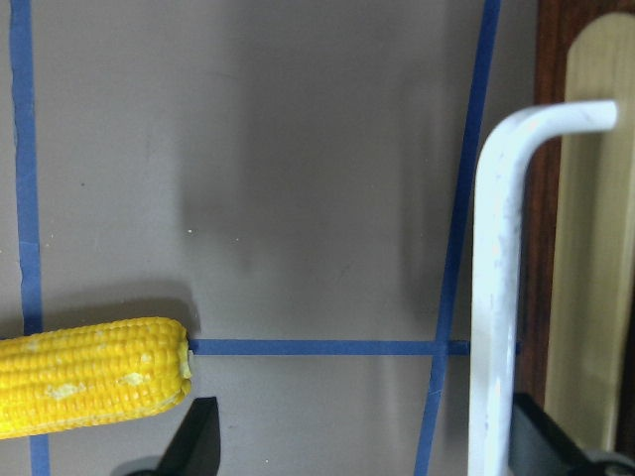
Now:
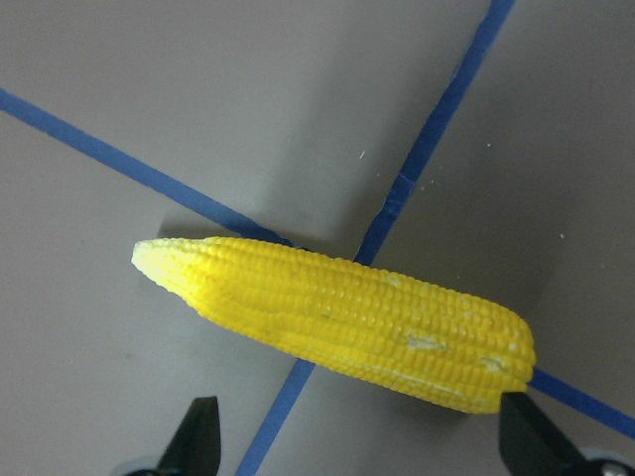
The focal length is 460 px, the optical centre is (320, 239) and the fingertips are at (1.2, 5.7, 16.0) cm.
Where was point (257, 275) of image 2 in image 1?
out of view
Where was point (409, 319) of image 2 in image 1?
[46, 377]
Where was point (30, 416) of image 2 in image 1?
out of view
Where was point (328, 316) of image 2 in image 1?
out of view
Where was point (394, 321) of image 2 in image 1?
[33, 385]
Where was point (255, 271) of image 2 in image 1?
out of view
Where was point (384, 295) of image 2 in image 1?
[20, 367]
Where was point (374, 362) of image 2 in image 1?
[38, 421]
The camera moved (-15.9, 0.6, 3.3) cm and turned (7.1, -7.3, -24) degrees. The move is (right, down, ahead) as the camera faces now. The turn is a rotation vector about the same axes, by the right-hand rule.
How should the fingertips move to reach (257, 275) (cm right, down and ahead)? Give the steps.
Same point in image 1: out of view, so can't triangulate
Depth by eye: about 19.5 cm
Right of the camera = (x - centre x) * depth / focal length = (257 - 320) * 19.5 / 460 = -2.7 cm
Down from the camera = (y - centre y) * depth / focal length = (275 - 239) * 19.5 / 460 = 1.5 cm
From the fingertips = (right, down, depth) - fingertips = (-2.7, 1.5, 19.5) - (1.2, 5.7, 16.0) = (-3.9, -4.2, 3.5) cm
Between the fingers? no
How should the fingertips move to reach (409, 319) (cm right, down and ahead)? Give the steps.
Same point in image 1: (46, 377)
Lens distortion: small
With the camera's turn undone = (46, 377) rotated by (-7.1, 7.3, 24) degrees = (71, 319)
Shift in x = 71 - 409 = -338 px
Pixels from centre = 71 - 320 = -249 px
Depth = (focal length * move right - pixels from centre * move ahead) / shift = (460 * (-15.9) - (-249) * 3.3) / (-338) = (-7314 - (-821.7)) / (-338) = -6492.3 / (-338) = 19.2 cm
Right of the camera = (x - centre x) * depth / focal length = (409 - 320) * 19.2 / 460 = 3.7 cm
Down from the camera = (y - centre y) * depth / focal length = (319 - 239) * 19.2 / 460 = 3.3 cm
From the fingertips = (right, down, depth) - fingertips = (3.7, 3.3, 19.2) - (1.2, 5.7, 16.0) = (2.5, -2.4, 3.2) cm
Between the fingers? no
